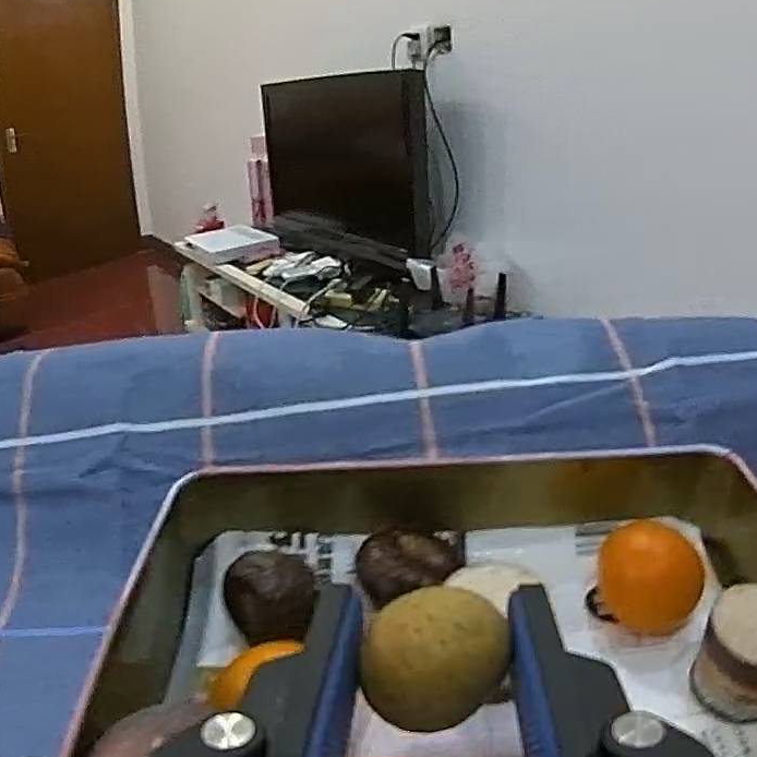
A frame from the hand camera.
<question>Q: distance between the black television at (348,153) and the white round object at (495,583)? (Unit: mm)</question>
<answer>1588 mm</answer>
